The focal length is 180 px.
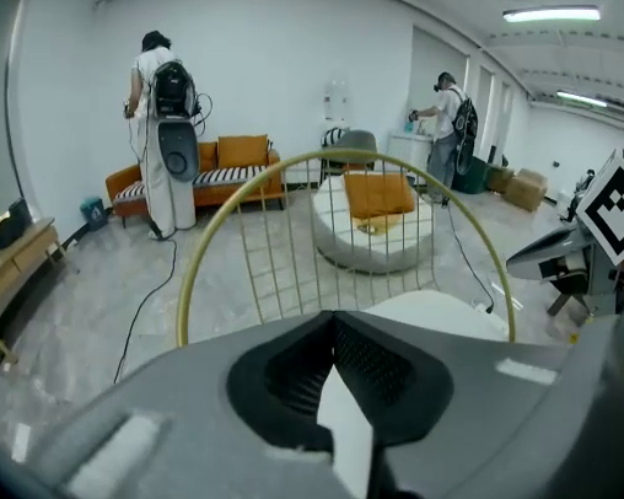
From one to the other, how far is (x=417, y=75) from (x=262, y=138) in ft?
7.470

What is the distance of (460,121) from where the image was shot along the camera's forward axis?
132.7cm

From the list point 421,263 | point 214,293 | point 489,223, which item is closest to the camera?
point 214,293

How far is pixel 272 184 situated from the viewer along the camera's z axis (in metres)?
1.521

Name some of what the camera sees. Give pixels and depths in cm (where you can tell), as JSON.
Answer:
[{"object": "orange pillow", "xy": [381, 194], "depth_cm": 126.8}, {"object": "orange sofa", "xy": [214, 164], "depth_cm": 168.2}, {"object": "cushion", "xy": [448, 312]}]

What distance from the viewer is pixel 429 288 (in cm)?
98.1

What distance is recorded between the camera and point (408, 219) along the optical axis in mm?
1154

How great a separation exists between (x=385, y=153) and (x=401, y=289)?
2032 mm

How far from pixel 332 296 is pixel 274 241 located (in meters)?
0.618

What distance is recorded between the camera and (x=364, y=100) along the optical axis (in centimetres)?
174.5

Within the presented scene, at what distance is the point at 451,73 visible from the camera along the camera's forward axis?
162.0 centimetres

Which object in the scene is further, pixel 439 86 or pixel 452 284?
pixel 439 86

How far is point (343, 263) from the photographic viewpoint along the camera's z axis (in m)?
1.099

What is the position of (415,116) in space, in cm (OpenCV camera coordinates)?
(121.8, -155.4, 164.5)

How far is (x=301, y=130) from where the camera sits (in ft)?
6.043

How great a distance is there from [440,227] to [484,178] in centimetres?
222.5

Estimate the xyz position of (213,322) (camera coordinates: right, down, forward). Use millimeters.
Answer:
(-467, 354, 824)

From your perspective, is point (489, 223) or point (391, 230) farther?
point (489, 223)
